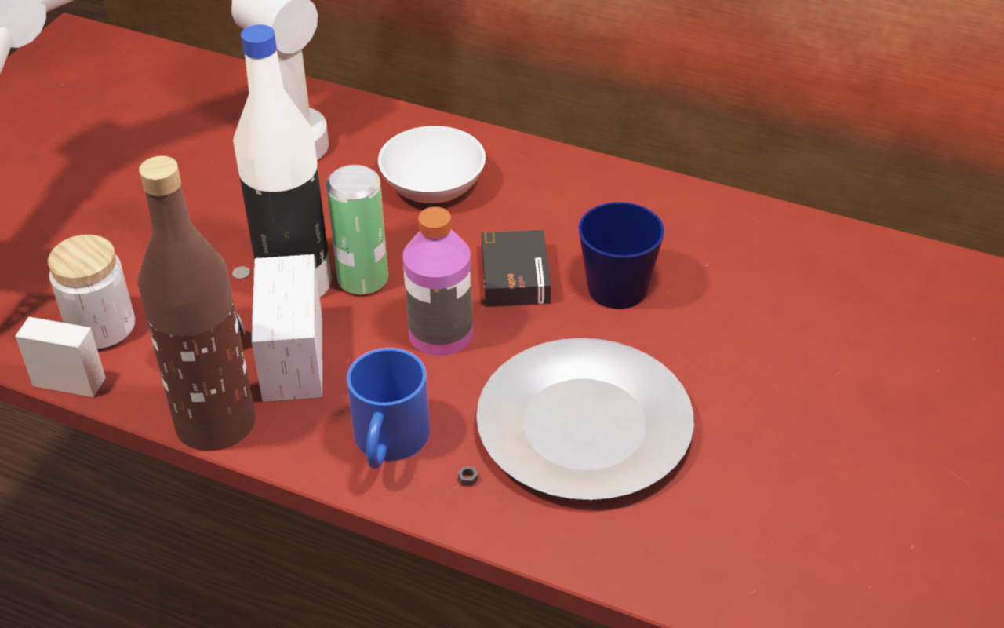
1. Estimate depth: the mug at pixel [392, 420]. (Unit: m) No need to be exact.
The mug at pixel [392, 420] lies at roughly 1.3 m from the camera.
2. What is the true 3D distance from the mug at pixel [392, 420] to the surface at [587, 534] (m)? No need to be exact.
From the mug at pixel [392, 420] to the surface at [587, 534] it is 0.2 m.
3. Estimate the distance from the camera to the nut at pixel [467, 472]. (Unit: m) No need to be exact.
The depth at the nut at pixel [467, 472] is 1.3 m.
4. How much more depth does the surface at [500, 42] have than the bottle at pixel [278, 164] (m)? No need to be exact.
The surface at [500, 42] is more remote from the camera than the bottle at pixel [278, 164] by 0.4 m.
